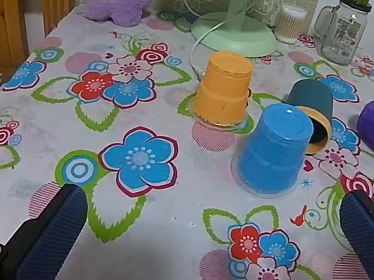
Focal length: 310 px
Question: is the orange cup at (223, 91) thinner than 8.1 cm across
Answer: yes

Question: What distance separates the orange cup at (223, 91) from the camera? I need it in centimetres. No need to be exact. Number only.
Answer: 35

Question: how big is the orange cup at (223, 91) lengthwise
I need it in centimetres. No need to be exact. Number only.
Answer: 9

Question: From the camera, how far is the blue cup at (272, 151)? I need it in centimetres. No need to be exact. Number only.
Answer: 28

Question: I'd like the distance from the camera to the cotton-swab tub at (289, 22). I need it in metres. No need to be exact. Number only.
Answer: 0.62

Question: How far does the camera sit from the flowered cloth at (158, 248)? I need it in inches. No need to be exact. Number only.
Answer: 9

